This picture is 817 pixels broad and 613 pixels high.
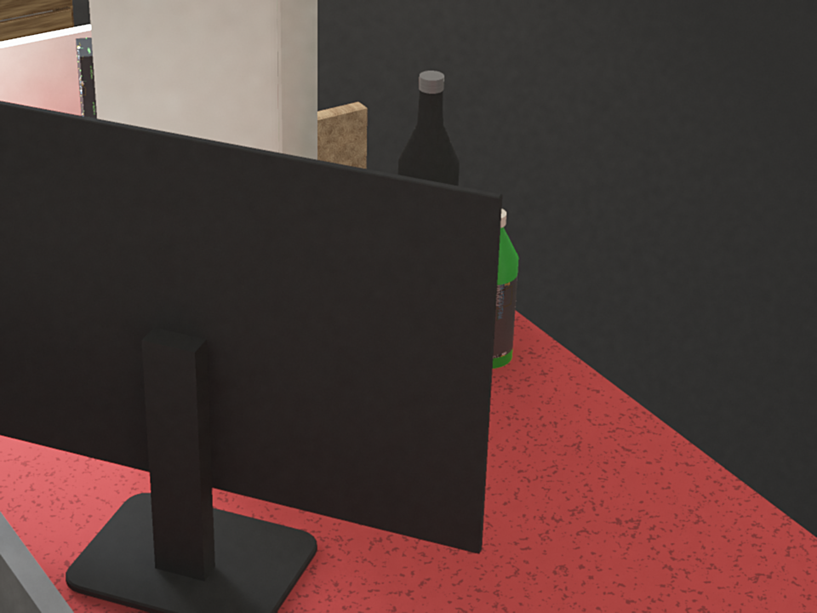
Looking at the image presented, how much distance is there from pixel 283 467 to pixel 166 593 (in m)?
0.185

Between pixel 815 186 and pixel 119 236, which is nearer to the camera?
pixel 119 236

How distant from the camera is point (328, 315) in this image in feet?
5.307

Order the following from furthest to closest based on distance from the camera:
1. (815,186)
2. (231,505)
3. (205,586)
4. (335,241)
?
(815,186)
(231,505)
(205,586)
(335,241)

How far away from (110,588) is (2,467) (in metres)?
0.261

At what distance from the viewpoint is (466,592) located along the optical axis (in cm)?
180.6

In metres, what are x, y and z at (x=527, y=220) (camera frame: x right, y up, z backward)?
(0.276, 0.201, -4.180)

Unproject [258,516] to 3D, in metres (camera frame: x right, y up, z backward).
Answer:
(-0.159, -0.223, -1.905)

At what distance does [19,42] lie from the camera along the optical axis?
8.638 ft

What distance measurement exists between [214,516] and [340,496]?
225 mm

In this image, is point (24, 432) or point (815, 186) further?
point (815, 186)

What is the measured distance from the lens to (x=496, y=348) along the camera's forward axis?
2154mm

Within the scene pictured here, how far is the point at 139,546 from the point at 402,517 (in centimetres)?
30.9

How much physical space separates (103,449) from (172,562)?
0.132 m

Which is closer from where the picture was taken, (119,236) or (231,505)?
(119,236)

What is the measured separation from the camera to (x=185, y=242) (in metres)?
1.634

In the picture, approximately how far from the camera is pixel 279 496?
5.715ft

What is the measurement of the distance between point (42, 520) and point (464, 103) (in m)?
2.999

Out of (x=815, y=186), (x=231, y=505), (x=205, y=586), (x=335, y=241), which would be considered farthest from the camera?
(x=815, y=186)

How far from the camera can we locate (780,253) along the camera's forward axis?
407.2 cm

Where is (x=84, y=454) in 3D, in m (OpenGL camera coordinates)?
(-0.326, -0.149, -1.806)

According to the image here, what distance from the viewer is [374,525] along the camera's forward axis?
5.634 ft

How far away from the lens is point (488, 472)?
1985 mm
